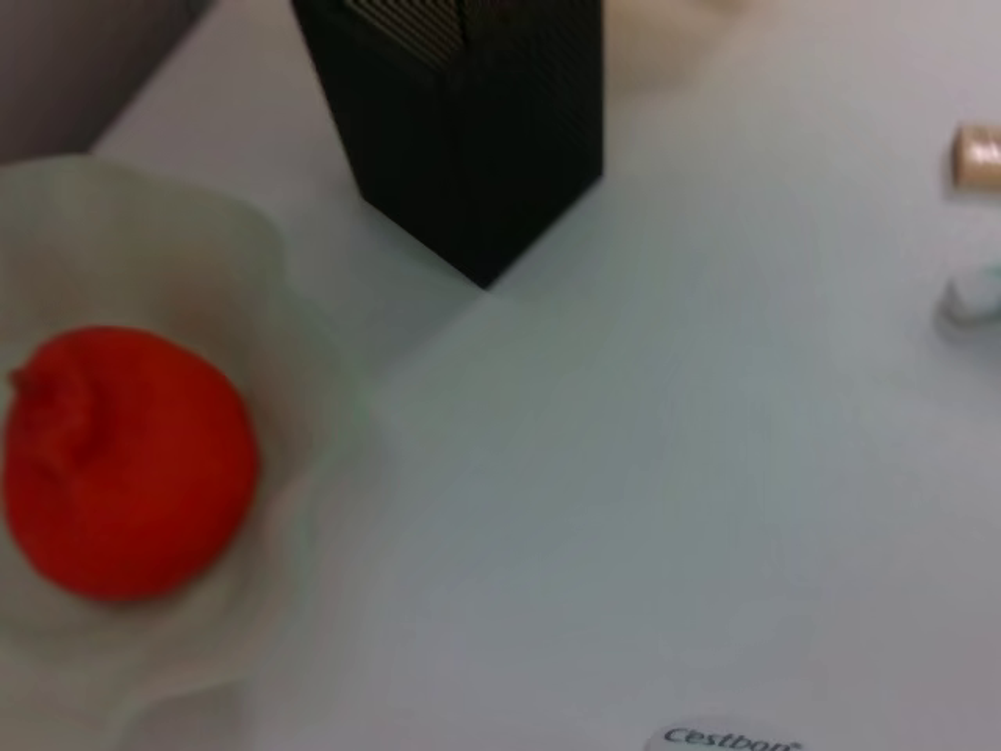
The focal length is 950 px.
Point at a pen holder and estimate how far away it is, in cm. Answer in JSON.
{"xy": [471, 127], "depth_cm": 28.6}
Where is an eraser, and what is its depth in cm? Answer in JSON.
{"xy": [978, 154], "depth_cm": 34.9}
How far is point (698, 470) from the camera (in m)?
0.321
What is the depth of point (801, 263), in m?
0.351
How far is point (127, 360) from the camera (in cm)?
29.6
